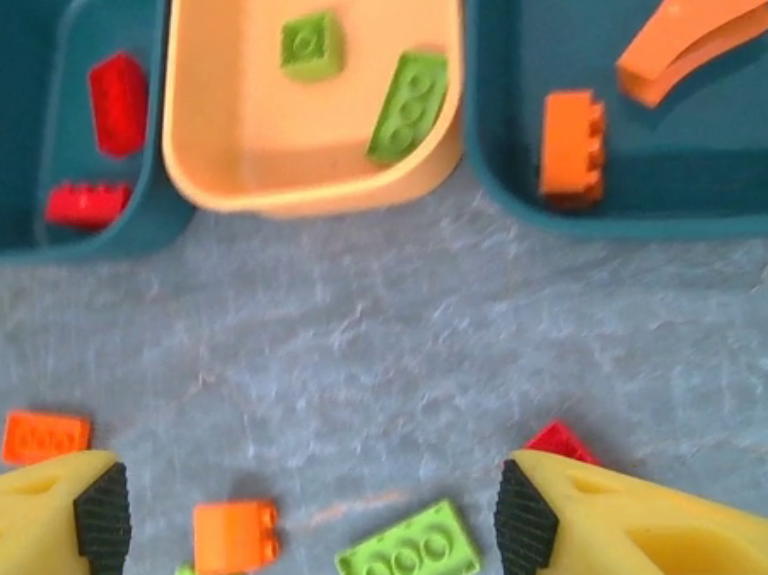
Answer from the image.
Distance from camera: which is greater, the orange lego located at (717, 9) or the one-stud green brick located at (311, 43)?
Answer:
The one-stud green brick
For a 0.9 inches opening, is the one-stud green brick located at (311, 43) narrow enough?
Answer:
No
